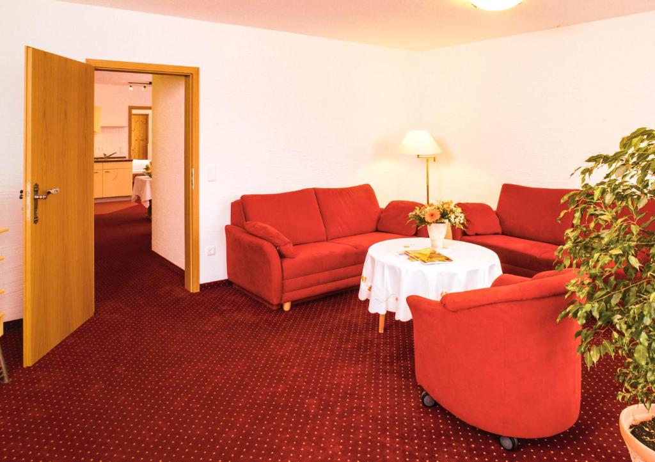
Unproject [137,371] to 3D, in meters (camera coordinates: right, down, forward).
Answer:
(-1.21, 0.90, 3.24)

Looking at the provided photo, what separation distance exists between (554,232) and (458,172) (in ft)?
5.27

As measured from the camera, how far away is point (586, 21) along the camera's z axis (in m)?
4.70

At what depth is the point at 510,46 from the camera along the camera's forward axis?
534 centimetres

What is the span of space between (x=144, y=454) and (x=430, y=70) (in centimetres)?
526

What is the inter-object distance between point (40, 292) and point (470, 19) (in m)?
4.11

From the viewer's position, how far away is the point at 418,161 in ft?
21.0

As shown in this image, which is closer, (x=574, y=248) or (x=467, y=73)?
(x=574, y=248)

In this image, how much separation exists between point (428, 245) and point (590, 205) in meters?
2.29

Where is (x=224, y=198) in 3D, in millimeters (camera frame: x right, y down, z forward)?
(-1017, -318, 5004)

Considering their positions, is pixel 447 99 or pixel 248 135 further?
pixel 447 99

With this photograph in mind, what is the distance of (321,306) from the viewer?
4.52m

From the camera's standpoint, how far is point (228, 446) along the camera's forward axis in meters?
2.46

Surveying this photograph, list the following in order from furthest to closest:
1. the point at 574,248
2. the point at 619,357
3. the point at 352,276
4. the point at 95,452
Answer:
the point at 352,276
the point at 619,357
the point at 95,452
the point at 574,248

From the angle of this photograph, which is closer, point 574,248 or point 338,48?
point 574,248

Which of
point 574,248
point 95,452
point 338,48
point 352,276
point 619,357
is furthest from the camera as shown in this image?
point 338,48

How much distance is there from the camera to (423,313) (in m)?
2.59

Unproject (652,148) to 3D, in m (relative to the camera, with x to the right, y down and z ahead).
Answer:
(1.05, -0.27, 1.64)

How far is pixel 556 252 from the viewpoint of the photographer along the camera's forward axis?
78.2 inches

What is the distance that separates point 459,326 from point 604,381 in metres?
1.36

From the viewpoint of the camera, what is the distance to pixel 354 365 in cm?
336

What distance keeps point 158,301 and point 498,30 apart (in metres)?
4.20

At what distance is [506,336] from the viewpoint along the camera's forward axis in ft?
7.45
